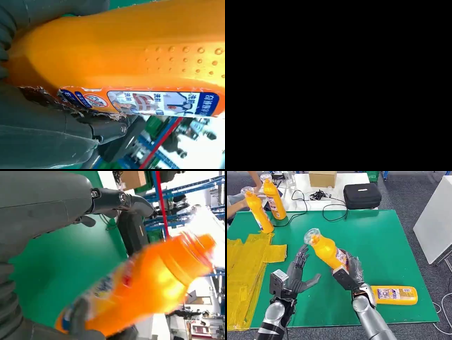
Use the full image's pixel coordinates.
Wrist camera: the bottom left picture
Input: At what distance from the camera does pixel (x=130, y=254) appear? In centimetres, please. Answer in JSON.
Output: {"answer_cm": 94.8}
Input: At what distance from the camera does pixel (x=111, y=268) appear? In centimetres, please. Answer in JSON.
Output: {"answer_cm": 72.4}
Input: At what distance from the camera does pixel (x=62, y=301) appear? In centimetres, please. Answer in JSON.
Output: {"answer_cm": 40.2}
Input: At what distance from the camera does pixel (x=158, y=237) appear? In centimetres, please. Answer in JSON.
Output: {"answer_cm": 314.8}
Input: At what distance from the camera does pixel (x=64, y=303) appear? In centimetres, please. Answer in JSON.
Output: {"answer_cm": 40.5}
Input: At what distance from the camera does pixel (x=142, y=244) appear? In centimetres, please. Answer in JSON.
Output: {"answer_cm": 94.3}
